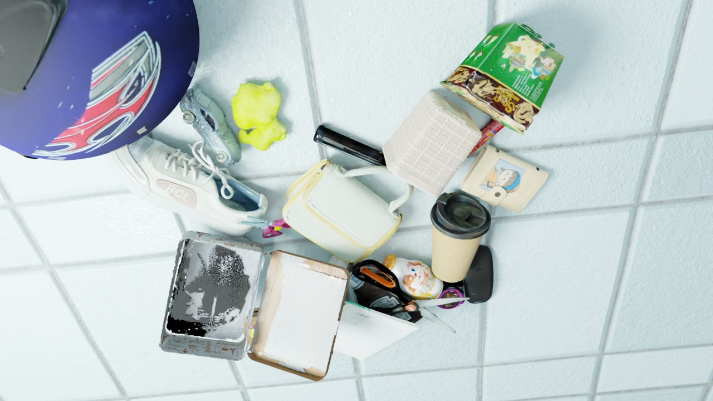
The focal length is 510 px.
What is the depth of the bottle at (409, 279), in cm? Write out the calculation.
Opposite edges: (392, 254), (432, 298)
Actual span across the view ≈ 10.2 cm
Apparent span = √((432 - 392)² + (298 - 254)²) = 59 px
Depth = focal length · actual span / apparent span = 510 · 10.2 / 59 = 88.2 cm
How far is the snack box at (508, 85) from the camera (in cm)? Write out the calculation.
Opposite edges: (463, 60), (539, 111)
Actual span across the view ≈ 11.8 cm
Apparent span = √((539 - 463)² + (111 - 60)²) = 92 px
Depth = focal length · actual span / apparent span = 510 · 11.8 / 92 = 65.4 cm
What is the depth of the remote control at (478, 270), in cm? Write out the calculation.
Opposite edges: (480, 244), (479, 303)
Actual span across the view ≈ 10.3 cm
Apparent span = √((480 - 479)² + (303 - 244)²) = 59 px
Depth = focal length · actual span / apparent span = 510 · 10.3 / 59 = 89.0 cm
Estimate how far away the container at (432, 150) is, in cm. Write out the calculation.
Opposite edges: (457, 106), (404, 180)
Actual span across the view ≈ 12.9 cm
Apparent span = √((457 - 404)² + (180 - 106)²) = 91 px
Depth = focal length · actual span / apparent span = 510 · 12.9 / 91 = 72.3 cm
